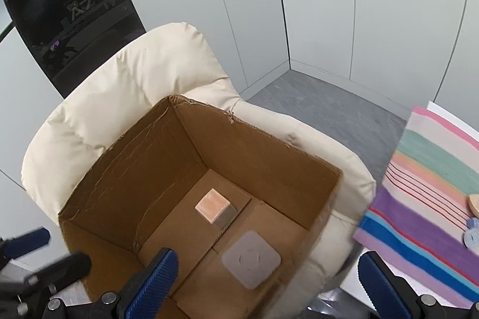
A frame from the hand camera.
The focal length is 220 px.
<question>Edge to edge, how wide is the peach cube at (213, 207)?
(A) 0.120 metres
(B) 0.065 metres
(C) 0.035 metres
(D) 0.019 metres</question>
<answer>B</answer>
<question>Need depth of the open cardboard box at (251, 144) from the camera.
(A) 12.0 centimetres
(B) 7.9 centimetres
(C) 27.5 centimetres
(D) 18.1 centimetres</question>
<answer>C</answer>
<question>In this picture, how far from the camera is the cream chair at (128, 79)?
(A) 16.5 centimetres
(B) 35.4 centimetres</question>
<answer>B</answer>
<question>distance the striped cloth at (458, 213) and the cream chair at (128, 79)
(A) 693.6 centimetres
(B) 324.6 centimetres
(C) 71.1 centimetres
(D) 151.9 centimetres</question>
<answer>C</answer>
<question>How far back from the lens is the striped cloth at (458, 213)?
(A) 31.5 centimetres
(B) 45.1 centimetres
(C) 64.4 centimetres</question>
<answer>A</answer>
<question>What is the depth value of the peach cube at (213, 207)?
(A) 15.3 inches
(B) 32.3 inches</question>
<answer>A</answer>
